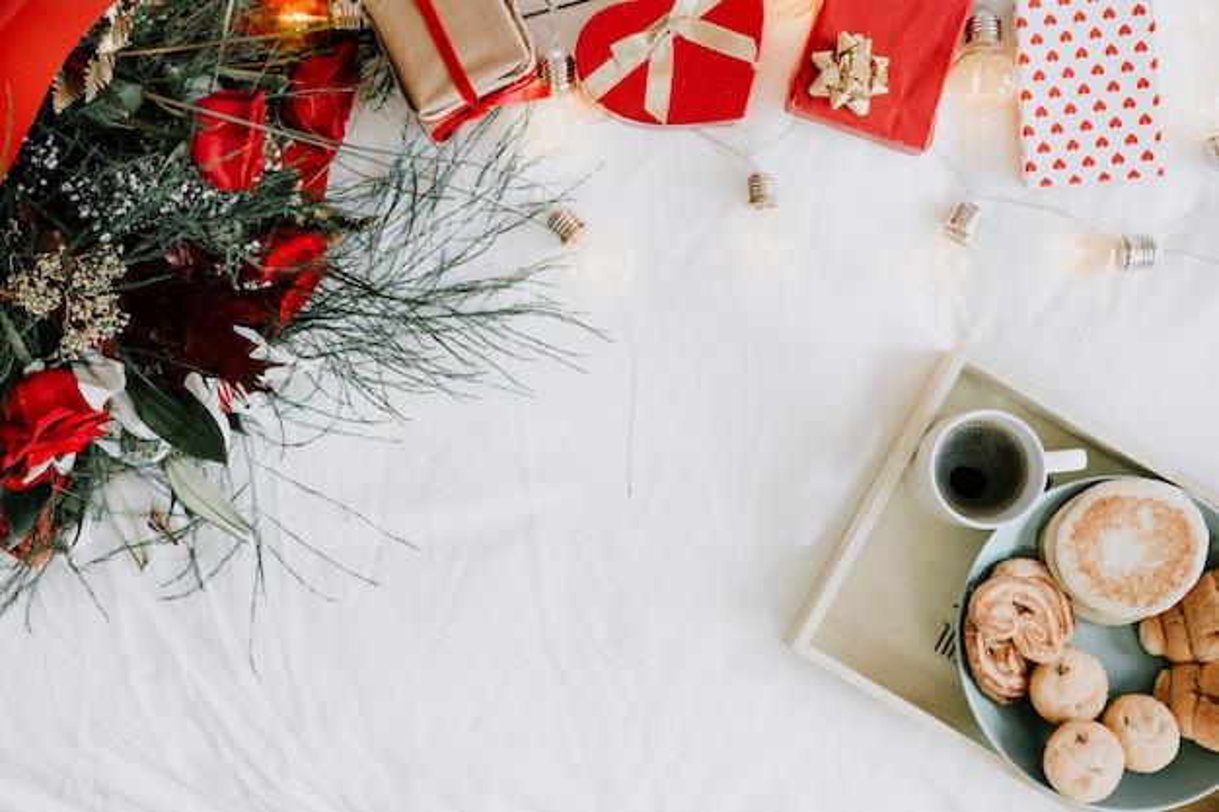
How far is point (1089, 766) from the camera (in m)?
0.857
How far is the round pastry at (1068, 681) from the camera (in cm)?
86.7
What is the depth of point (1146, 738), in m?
0.868
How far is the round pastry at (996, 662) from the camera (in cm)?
87.0
